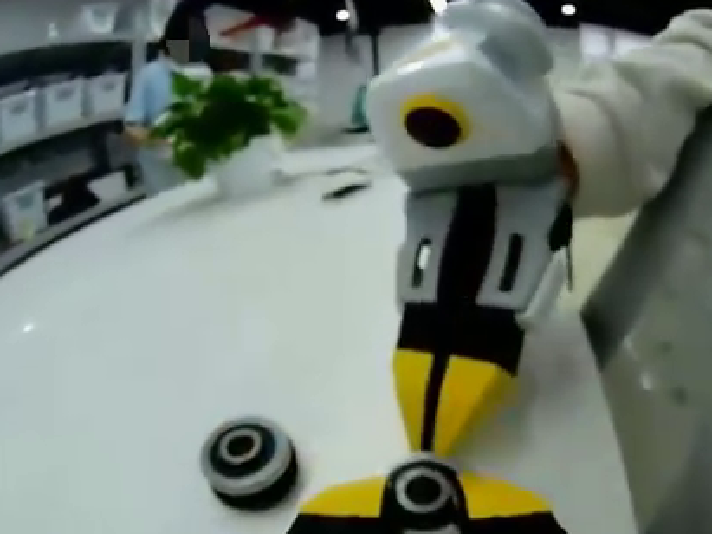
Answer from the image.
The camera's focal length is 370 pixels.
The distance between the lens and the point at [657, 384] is 0.16 metres.
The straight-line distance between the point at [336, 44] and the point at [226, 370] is 4.88 metres.
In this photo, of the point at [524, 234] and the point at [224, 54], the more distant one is the point at [224, 54].
